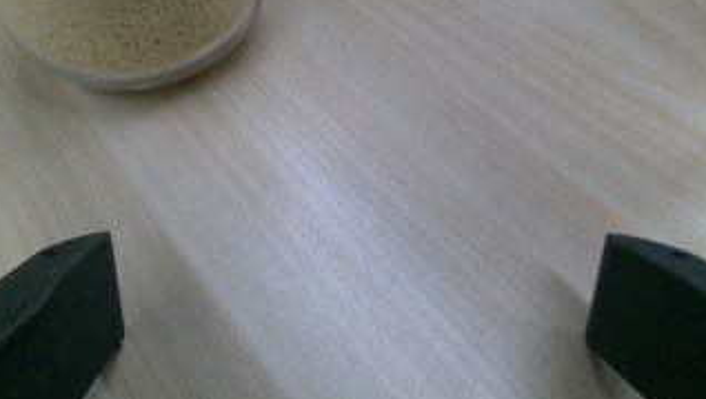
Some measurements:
Report the depth value at the spot at x=542, y=191. Measure in centimeters.
15.1

Tell me the distance from the camera to the spot at x=493, y=200. Measure in centimeters.
14.8

I'd like to know how much farther the spot at x=567, y=38 is than the spot at x=41, y=318 from where the camera is. Measure in centimeters.
12.1

Camera-to-spot at x=340, y=123 range (centimeters)?
16.0

Which object has the greater depth, the spot at x=345, y=216 or the spot at x=414, y=362?
spot at x=345, y=216

Estimate the real-world distance between the spot at x=493, y=200 and the spot at x=567, y=38. Measure in centimeters.
7.8

